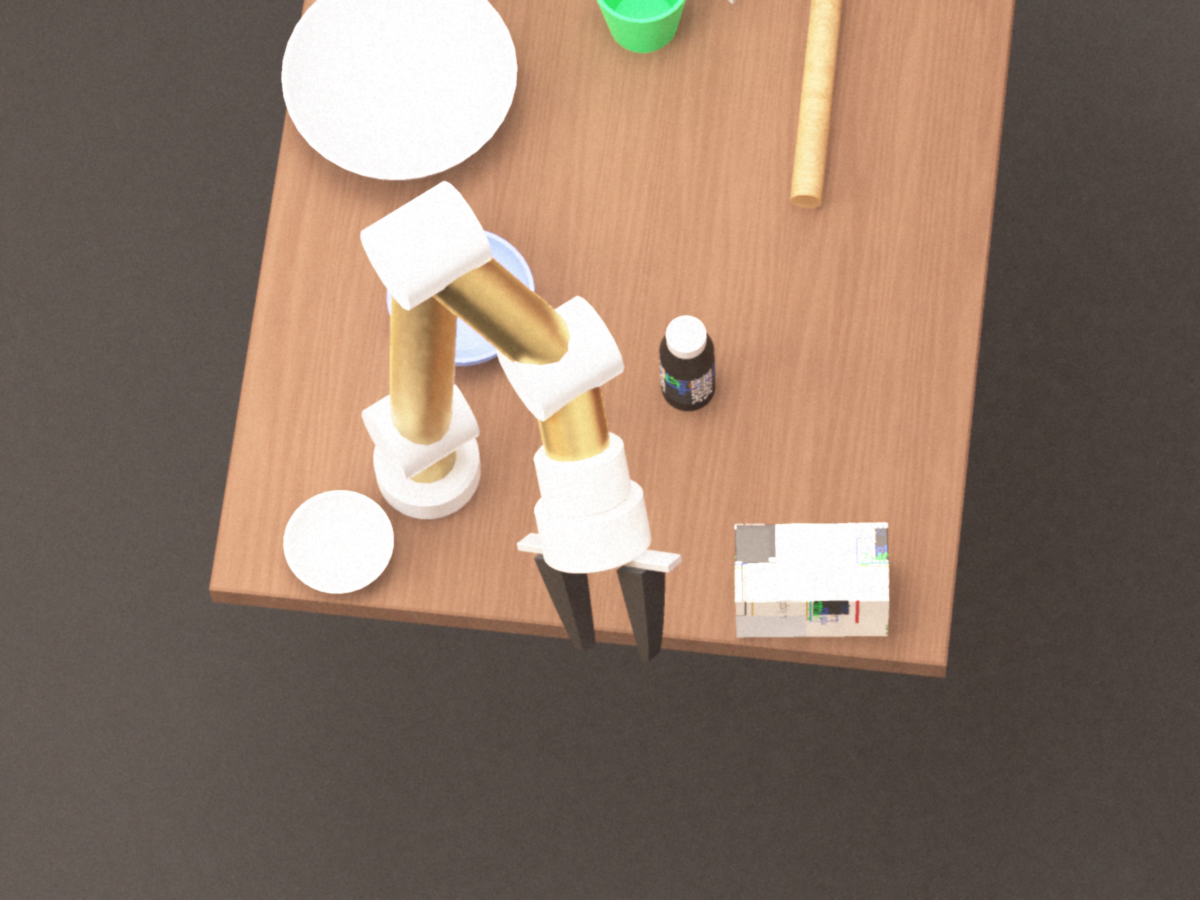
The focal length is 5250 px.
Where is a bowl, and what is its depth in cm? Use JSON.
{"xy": [399, 82], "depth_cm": 421.8}
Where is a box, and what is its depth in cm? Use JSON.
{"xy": [811, 580], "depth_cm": 396.4}
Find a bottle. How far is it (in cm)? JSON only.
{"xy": [687, 365], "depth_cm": 403.1}
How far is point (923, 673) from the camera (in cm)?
404.0
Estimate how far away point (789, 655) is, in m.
4.039
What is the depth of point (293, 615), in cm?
476.8
